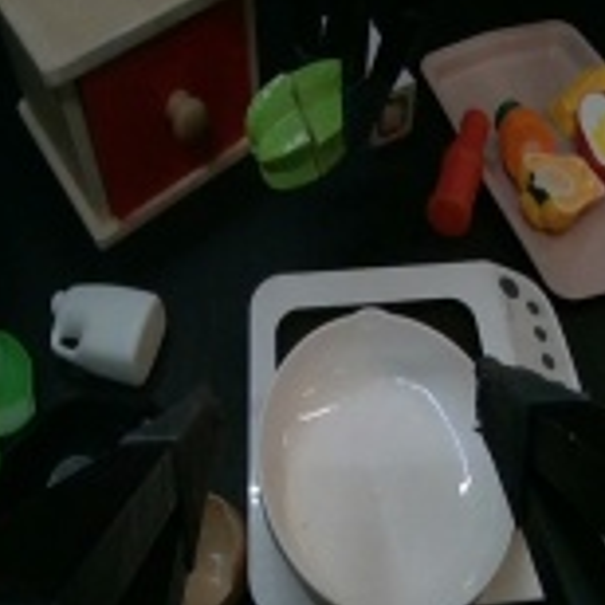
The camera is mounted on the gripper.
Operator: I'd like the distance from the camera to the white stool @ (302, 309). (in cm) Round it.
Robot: no white stool in view
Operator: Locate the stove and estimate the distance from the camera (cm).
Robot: (512, 304), 38 cm
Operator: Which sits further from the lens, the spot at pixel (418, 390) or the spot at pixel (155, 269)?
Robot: spot at pixel (155, 269)
